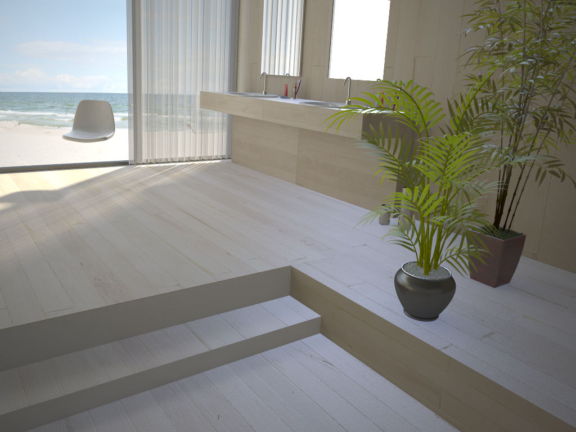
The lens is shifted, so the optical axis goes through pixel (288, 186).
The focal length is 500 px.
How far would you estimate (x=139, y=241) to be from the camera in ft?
9.51

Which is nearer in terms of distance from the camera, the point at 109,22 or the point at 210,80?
the point at 210,80

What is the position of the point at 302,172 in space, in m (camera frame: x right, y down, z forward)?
(0.14, -0.12, 4.52)

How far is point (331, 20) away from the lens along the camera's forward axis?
4237mm

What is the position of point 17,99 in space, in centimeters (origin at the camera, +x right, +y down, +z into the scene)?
(-727, -231, 1336)

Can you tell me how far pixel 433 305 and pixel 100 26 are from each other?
554 inches

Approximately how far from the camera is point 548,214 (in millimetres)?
2882

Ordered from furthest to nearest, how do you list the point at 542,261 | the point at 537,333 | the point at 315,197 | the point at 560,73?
the point at 315,197 → the point at 542,261 → the point at 560,73 → the point at 537,333

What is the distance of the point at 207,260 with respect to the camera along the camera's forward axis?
2.67 m

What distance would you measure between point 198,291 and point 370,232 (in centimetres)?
138

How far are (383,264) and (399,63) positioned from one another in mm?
1653

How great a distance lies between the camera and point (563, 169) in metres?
2.79

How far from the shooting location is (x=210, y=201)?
3859 millimetres

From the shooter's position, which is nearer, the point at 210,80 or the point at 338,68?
the point at 338,68

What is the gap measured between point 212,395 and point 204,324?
0.41 meters

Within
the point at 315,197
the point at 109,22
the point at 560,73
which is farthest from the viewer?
the point at 109,22

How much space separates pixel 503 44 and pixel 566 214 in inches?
44.9

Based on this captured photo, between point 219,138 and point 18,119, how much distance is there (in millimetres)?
10370

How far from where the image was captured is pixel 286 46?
4740mm

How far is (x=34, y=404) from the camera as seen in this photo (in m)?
1.73

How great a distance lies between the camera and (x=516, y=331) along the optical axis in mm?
2092

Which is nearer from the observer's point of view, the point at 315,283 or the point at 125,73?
the point at 315,283

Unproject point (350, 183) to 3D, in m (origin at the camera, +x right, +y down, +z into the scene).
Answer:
(0.51, -0.02, 4.02)
